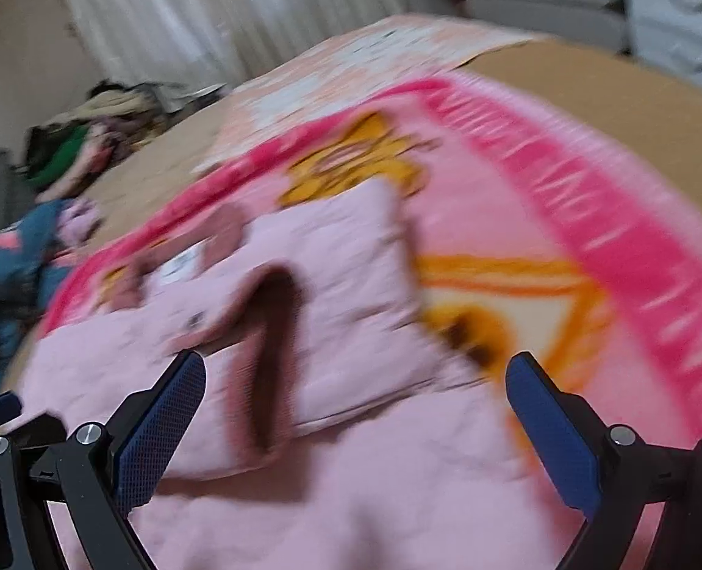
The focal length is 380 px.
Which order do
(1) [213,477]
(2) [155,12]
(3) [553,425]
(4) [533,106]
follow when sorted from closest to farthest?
(3) [553,425], (1) [213,477], (4) [533,106], (2) [155,12]

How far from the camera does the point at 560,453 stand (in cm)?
7.4

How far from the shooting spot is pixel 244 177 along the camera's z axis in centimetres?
55.2

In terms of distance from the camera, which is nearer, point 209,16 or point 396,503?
point 396,503

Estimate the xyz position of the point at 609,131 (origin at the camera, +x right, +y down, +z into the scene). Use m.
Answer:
(0.273, -0.155, 0.300)

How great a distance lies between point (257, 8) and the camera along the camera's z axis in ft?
6.30

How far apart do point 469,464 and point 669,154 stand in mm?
331

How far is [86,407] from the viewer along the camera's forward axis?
0.25 metres

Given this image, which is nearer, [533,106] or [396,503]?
[396,503]

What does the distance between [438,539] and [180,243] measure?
469 millimetres

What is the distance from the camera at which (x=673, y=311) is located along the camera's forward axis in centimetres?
17.1

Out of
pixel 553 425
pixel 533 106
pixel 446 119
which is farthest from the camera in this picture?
pixel 446 119

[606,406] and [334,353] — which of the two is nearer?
[606,406]

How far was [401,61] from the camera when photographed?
70.5 cm

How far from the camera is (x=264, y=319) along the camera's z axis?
0.24 m

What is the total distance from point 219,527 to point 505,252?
0.28 metres

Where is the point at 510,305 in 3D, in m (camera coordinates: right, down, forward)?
(0.106, 0.015, 0.235)

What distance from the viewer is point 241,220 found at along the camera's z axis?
41.0cm

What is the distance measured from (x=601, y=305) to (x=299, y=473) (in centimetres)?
21.2

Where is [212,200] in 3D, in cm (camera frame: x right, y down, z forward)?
(-22.3, -13.2, 56.3)

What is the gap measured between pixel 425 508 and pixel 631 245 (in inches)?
8.70

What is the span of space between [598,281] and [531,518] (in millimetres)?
159

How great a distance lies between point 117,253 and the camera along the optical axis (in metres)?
0.59
